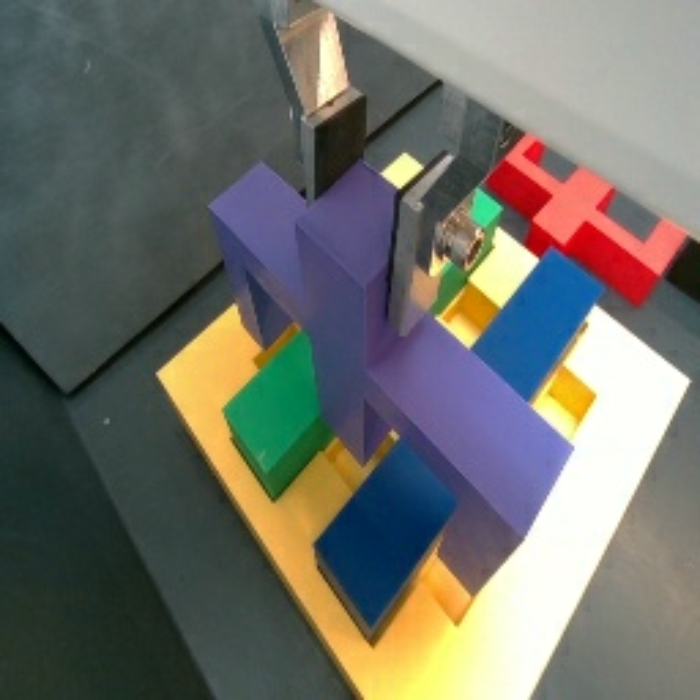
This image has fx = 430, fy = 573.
In camera coordinates, the spot at (274, 272) has a depth of 182 millimetres.
Measured from the camera, the farther of the spot at (239, 564) and the spot at (50, 575) is the spot at (239, 564).
Of the two, the spot at (203, 99) and the spot at (340, 449), the one nearest the camera is the spot at (340, 449).
